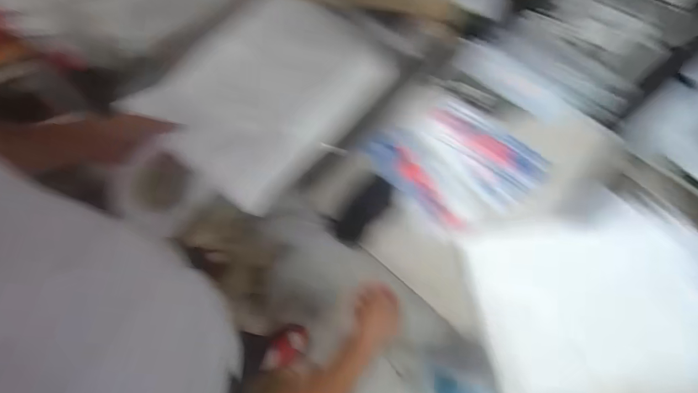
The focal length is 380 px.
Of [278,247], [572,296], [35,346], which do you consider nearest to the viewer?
[35,346]

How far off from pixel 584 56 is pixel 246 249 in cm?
120.6

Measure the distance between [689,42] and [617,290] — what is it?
1.518 feet

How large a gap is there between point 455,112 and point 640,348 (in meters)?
0.558

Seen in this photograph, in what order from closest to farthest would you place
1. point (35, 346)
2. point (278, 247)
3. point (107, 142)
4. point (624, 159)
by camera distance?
point (35, 346) → point (107, 142) → point (624, 159) → point (278, 247)

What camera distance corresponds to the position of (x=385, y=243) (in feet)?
2.381

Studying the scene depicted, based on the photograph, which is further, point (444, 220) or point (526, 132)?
point (526, 132)

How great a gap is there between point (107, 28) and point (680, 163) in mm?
1192

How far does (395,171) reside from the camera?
77.3 cm

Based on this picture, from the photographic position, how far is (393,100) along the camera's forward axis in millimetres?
824

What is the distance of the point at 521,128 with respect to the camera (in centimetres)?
83.1

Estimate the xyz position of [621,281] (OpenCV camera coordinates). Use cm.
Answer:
(49.9, 15.5, 69.7)

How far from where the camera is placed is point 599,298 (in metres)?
0.699

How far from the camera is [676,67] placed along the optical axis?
71.5 cm

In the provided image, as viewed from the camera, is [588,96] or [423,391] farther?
[423,391]

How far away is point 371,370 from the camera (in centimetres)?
134.6

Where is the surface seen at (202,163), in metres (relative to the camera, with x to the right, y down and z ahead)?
(-0.248, -0.056, 0.643)

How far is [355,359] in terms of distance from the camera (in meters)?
0.486

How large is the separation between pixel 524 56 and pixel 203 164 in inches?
28.75

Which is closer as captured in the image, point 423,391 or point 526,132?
point 526,132

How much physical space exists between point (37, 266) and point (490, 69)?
930 mm

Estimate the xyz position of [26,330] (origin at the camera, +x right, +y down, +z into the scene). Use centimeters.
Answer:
(-18.4, 7.7, 21.7)

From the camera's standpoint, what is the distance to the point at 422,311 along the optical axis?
0.704m
